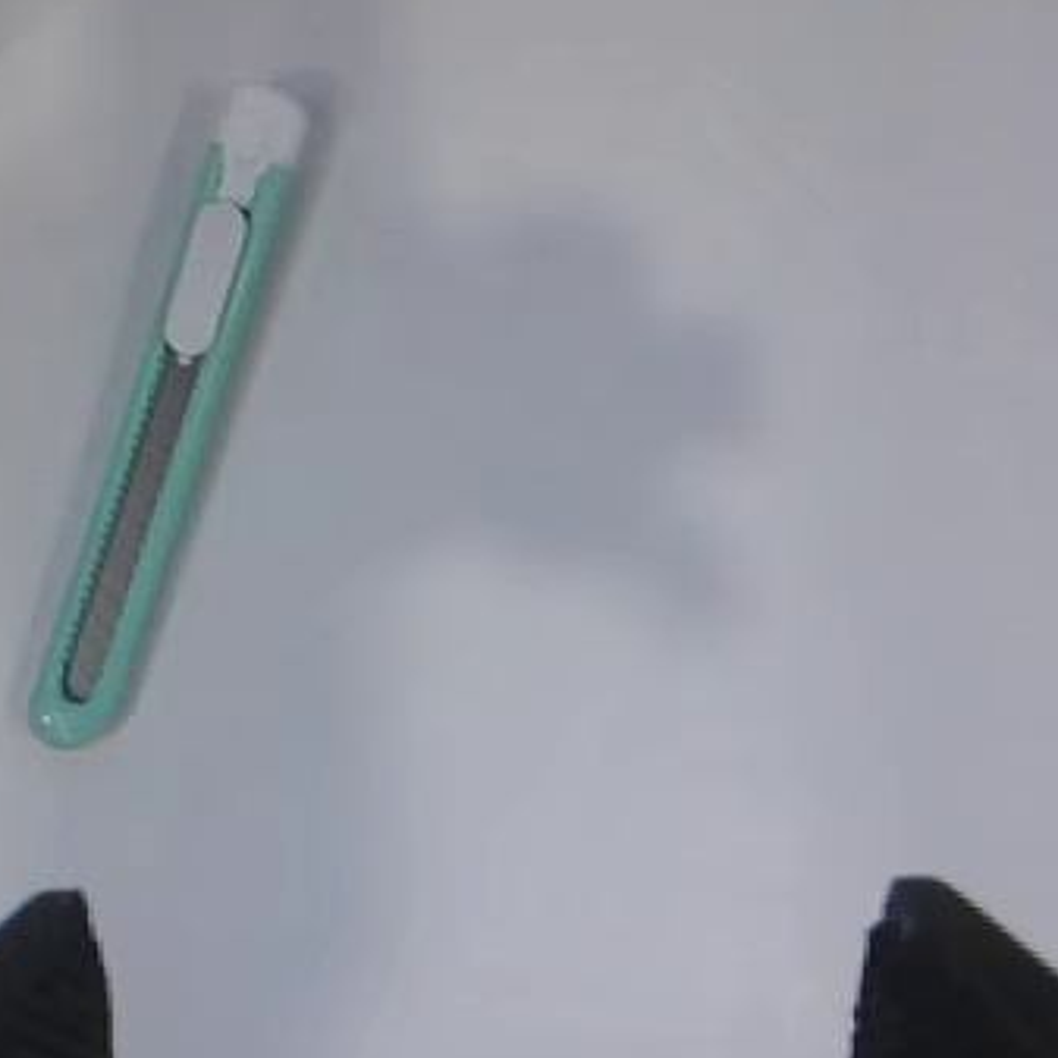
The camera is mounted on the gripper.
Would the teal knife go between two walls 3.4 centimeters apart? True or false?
True.
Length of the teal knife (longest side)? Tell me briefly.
The longest side of the teal knife is approximately 12.6 centimeters.
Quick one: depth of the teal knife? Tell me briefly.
The camera sees the teal knife at a depth of 28.3 centimeters.
